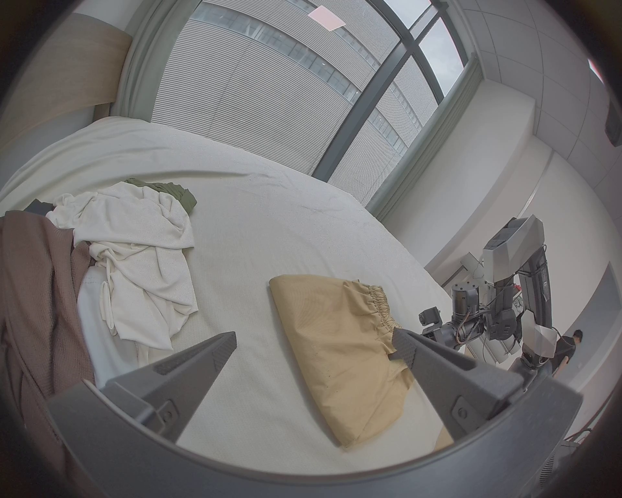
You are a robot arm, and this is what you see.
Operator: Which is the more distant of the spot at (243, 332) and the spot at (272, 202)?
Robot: the spot at (272, 202)
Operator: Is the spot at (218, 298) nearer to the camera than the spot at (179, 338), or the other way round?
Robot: the spot at (179, 338)
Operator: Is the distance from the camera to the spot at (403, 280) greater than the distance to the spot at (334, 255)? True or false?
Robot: true
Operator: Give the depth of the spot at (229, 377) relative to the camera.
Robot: 5.7 inches
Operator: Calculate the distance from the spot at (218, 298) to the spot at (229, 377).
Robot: 4.1 inches
